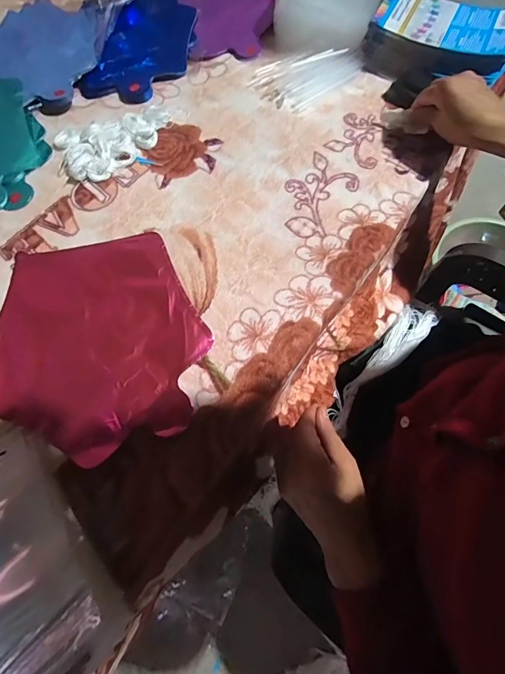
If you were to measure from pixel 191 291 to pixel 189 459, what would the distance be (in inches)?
6.45

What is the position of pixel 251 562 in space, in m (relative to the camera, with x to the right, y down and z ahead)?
(-0.001, 0.567, 1.048)

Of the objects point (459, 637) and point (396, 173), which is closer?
point (459, 637)

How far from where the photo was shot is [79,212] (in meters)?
0.428

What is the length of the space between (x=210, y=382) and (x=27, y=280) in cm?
23.9

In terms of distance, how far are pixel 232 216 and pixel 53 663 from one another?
1.338 feet

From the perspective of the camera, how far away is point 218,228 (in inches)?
16.21

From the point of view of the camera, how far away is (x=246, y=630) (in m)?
0.989

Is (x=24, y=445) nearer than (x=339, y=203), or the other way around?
(x=24, y=445)

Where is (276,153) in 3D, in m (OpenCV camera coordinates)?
(0.032, -0.245, 0.440)

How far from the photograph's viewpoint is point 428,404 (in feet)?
1.296

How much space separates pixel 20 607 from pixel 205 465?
159 mm

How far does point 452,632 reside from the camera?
295 mm

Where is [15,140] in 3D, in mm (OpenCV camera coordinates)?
(-327, -273, 460)

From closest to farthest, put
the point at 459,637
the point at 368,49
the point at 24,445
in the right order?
the point at 459,637 < the point at 24,445 < the point at 368,49

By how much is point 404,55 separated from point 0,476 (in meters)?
0.671

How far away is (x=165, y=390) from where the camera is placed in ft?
1.177

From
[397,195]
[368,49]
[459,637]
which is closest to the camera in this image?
[459,637]

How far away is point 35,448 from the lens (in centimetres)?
34.2

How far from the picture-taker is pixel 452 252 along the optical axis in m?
0.570

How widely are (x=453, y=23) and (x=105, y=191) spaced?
533mm

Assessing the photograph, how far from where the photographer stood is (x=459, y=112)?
1.180ft
